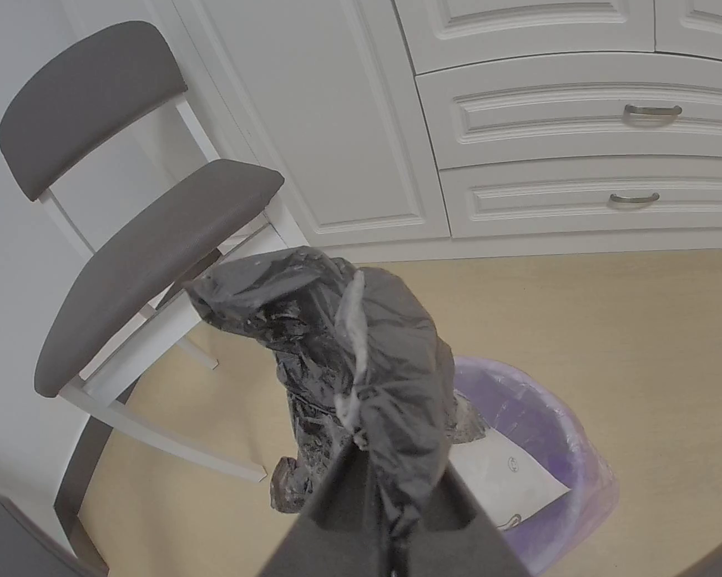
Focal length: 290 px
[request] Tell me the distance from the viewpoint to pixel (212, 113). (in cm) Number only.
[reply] 54.9
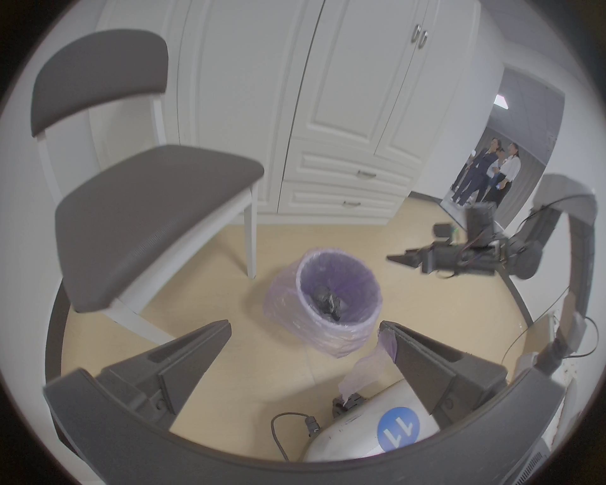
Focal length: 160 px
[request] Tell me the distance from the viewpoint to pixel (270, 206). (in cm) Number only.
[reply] 75.9
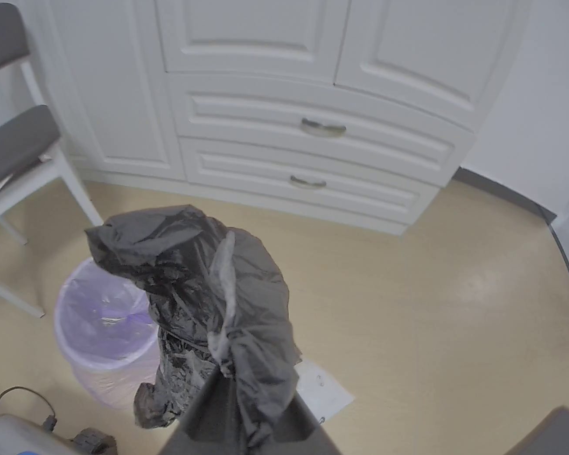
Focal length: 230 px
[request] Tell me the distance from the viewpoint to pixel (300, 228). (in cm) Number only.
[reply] 78.0
